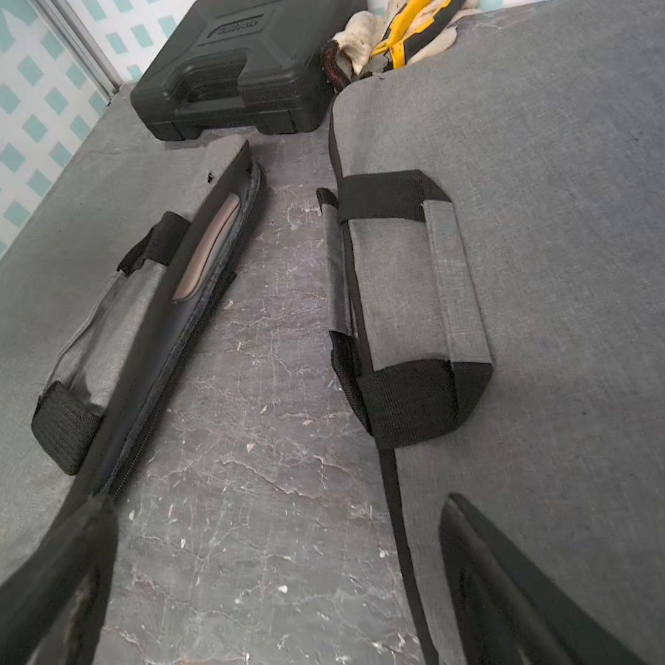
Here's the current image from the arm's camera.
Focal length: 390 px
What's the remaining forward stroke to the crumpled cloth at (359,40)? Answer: 38.6 centimeters from the fingertips.
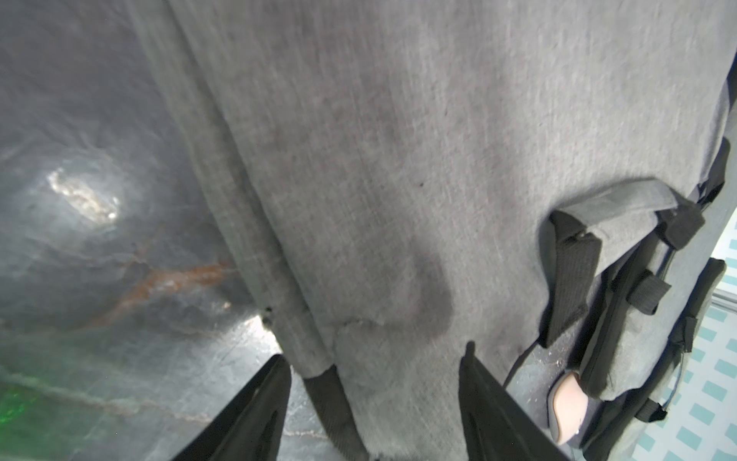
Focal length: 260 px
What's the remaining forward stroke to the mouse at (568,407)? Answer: 11.7 centimeters from the fingertips.
